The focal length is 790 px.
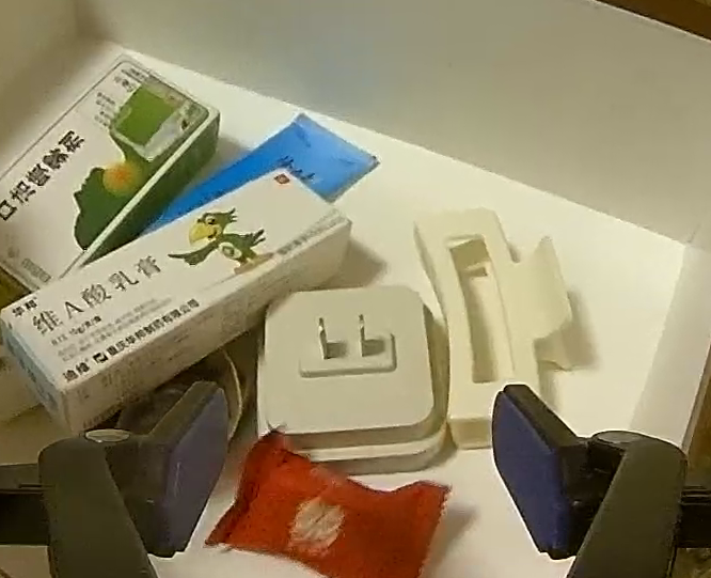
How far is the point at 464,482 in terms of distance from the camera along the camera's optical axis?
0.273 m

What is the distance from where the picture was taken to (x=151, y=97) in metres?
0.332

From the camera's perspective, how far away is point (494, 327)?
27.3 cm

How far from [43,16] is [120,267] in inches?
8.01

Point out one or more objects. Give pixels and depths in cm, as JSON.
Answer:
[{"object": "long white box", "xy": [171, 300], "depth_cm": 25.4}, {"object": "red packet", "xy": [331, 525], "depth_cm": 24.1}]

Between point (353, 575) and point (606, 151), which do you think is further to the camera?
point (606, 151)

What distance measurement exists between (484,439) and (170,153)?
17.0cm

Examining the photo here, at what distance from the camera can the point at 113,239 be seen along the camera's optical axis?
305mm

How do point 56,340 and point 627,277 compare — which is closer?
point 56,340

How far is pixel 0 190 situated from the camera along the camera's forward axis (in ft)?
0.973

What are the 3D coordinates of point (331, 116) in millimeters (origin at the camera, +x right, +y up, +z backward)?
(-11, 80, -370)

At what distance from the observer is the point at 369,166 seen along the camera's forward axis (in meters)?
0.353

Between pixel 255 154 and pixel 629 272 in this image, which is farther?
pixel 255 154

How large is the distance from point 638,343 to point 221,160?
0.198m

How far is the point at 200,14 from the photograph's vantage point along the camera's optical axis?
0.355 meters

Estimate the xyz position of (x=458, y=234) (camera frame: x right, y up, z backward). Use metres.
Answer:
(0.039, 0.020, -0.298)

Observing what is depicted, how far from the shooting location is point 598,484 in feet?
0.316

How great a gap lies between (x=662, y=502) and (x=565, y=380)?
0.720ft
